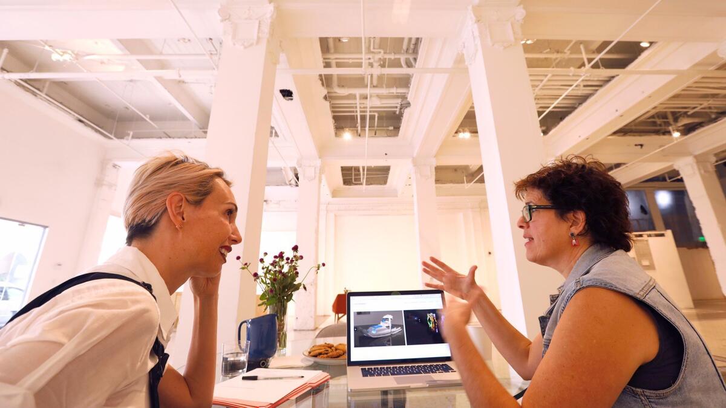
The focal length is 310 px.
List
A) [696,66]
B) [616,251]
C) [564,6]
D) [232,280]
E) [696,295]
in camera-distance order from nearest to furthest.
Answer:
1. [616,251]
2. [232,280]
3. [564,6]
4. [696,66]
5. [696,295]

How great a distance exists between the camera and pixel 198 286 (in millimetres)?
1050

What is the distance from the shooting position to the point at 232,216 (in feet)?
3.44

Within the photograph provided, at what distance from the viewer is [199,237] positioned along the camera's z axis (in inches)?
35.6

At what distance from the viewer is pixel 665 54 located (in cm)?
499

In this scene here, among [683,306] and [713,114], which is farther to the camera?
[683,306]

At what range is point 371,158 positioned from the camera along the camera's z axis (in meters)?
7.74

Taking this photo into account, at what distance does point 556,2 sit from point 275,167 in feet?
26.8

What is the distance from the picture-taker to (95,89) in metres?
6.32

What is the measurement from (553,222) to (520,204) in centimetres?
182

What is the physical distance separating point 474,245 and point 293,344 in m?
10.6

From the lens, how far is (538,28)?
375 centimetres

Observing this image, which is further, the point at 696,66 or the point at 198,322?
the point at 696,66

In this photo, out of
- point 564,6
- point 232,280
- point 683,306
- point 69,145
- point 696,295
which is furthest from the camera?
point 696,295

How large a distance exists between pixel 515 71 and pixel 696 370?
10.2 feet

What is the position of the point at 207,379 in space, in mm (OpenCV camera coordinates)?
(-485, 546, 970)

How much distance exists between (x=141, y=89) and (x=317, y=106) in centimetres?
350

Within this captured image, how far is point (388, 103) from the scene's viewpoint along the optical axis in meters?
6.39

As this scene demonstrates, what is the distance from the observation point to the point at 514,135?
116 inches

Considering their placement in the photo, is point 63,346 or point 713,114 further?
point 713,114

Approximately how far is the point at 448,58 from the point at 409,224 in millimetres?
7764

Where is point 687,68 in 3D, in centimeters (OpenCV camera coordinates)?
(498, -208, 478)

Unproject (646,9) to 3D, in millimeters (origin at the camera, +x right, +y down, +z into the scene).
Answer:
(3323, -2277, 3654)
